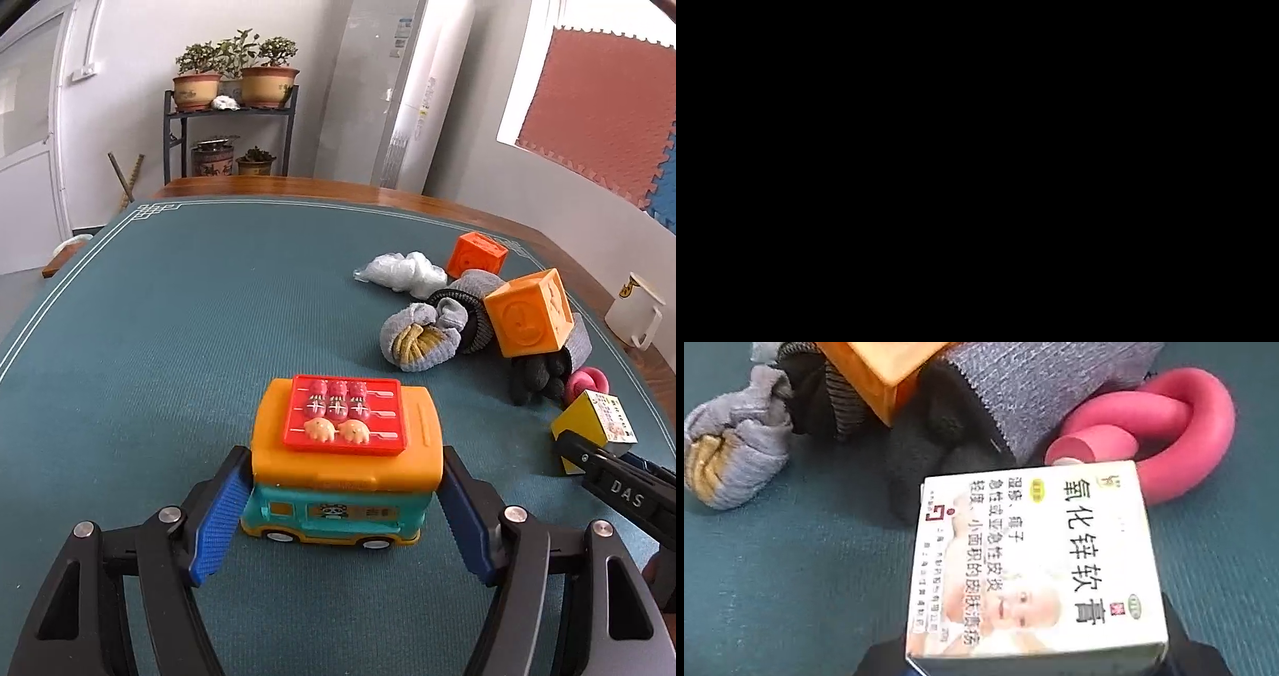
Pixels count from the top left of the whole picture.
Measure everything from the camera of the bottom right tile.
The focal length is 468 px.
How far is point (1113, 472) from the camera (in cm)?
10.5
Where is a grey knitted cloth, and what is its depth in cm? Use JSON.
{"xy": [1075, 347], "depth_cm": 14.1}
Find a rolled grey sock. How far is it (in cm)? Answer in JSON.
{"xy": [725, 453], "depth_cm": 16.3}
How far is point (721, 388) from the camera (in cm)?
25.7
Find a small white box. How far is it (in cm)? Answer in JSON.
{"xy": [1037, 582], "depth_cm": 9.1}
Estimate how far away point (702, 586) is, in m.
0.156
